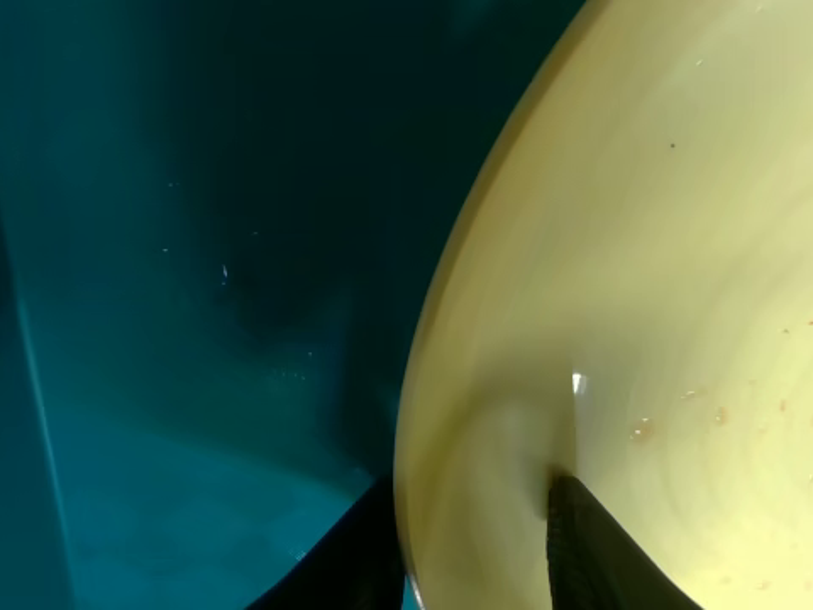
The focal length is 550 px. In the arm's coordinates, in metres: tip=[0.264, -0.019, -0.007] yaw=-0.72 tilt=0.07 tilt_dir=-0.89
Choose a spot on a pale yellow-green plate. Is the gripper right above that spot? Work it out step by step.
Pale yellow-green plate: pixel (720, 331)
Where the gripper would land: (475, 501)
Gap right in the picture ≈ 0.041 m
Gap up in the picture ≈ 0.029 m
Picture right, in the arm's axes = (cos(yaw), sin(yaw)) = (cos(-0.72), sin(-0.72)) = (0.752, -0.659)
Picture up, in the arm's axes = (-sin(yaw), cos(yaw)) = (0.659, 0.752)
Move = gap right × picture right + gap up × picture up = 0.041 × (0.752, -0.659) + 0.029 × (0.659, 0.752) = (0.050, -0.005) m
Target = tip + move = (0.264, -0.019) + (0.050, -0.005) = (0.314, -0.024) m
Distance to move = √(0.050² + (-0.005)²) = 0.050 m
Lined up (within 0.02 m)? 0.050 ≥ 0.02, so no
